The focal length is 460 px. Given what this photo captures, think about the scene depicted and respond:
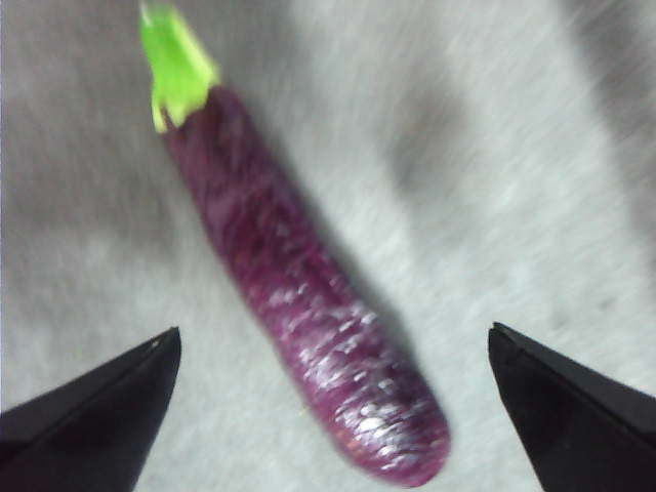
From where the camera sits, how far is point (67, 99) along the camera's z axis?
15.7 centimetres

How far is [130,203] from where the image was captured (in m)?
0.164

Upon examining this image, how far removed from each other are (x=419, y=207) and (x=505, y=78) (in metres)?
0.063

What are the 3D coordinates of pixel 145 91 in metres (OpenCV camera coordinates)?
(-0.066, -0.054, 0.162)

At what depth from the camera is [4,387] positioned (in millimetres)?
160

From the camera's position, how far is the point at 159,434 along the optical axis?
172 mm

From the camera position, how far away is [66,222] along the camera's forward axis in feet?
0.524

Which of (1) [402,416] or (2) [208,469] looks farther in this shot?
(2) [208,469]

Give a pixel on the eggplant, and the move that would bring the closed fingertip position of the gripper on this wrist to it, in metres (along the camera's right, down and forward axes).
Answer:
[306, 309], offset (-0.009, -0.007, 0.017)

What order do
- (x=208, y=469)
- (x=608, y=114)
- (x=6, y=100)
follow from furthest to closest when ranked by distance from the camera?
(x=608, y=114), (x=208, y=469), (x=6, y=100)

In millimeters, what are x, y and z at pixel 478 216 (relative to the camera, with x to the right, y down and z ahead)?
(59, -12, 192)

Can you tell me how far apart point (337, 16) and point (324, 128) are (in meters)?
0.041

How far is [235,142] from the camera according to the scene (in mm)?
144

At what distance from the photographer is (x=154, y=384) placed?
0.113 metres

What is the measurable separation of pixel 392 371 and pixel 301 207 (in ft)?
0.207

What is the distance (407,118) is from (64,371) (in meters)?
0.156

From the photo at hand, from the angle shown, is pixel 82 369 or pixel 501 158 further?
pixel 501 158

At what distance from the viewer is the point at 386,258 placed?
185 mm
